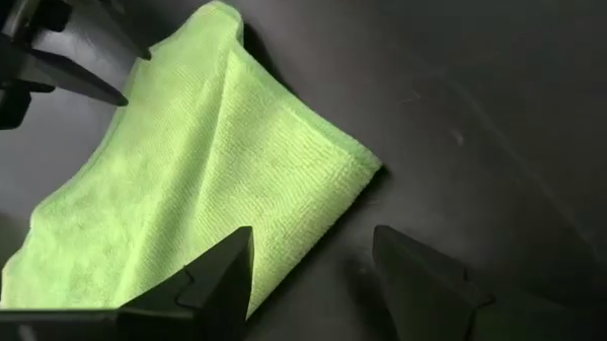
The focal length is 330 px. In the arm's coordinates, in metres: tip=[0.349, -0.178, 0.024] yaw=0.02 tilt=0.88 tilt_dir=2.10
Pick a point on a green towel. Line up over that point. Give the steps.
Green towel: at (220, 158)
Spot straight below the gripper: (360, 261)
Offset right in the image ~ -0.065 m
Offset up in the image ~ 0.057 m
Image right, in the arm's axes = (cos(yaw), sin(yaw)) = (cos(0.02), sin(0.02)) = (1.000, 0.020)
Image up, in the arm's axes = (-sin(yaw), cos(yaw)) = (-0.020, 1.000)
Move = offset right * image right + offset up * image up = -0.065 * (1.000, 0.020) + 0.057 * (-0.020, 1.000) = (-0.066, 0.056) m
Goal = tip + move = (0.349, -0.178) + (-0.066, 0.056) = (0.283, -0.122) m
Distance to move = sqrt((-0.066)**2 + 0.056**2) = 0.087 m
Lined up before moving (within 0.02 m)? 0.087 >= 0.02, so no
